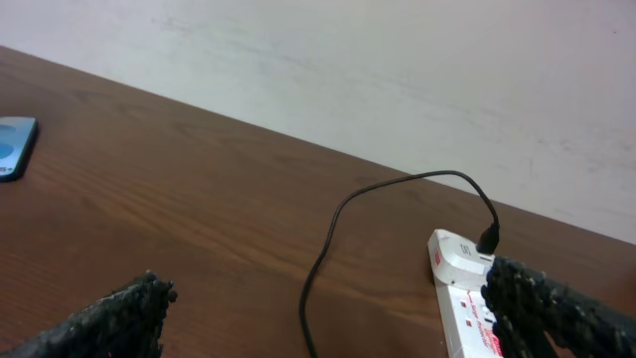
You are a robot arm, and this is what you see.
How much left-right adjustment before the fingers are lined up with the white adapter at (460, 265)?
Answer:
Right by 14.2 centimeters.
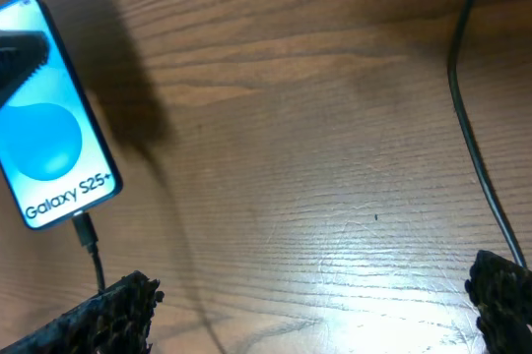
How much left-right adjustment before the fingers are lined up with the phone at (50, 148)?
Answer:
Left by 17.6 centimeters.
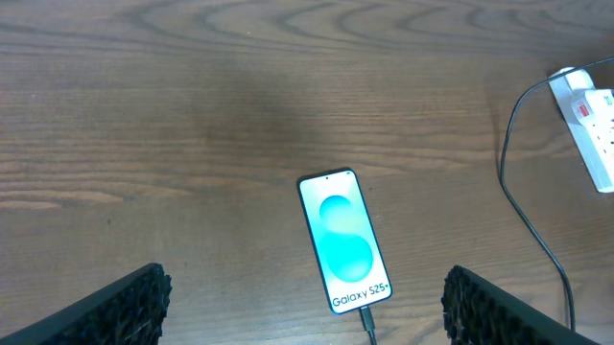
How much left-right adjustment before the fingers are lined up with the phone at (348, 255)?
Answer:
Right by 4.6 centimeters.
